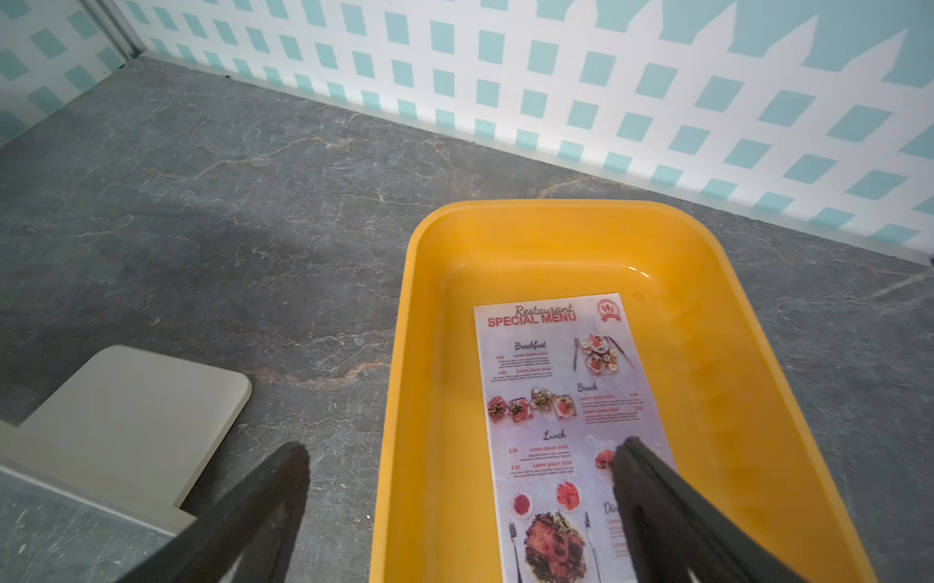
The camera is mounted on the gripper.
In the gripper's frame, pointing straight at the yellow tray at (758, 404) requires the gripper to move down.
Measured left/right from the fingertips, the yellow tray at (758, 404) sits 204 mm right.
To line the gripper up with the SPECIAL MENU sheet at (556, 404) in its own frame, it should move 79 mm right and 117 mm down.
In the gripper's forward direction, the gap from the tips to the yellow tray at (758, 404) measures 105 mm.
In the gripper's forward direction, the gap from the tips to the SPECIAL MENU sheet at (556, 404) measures 137 mm.
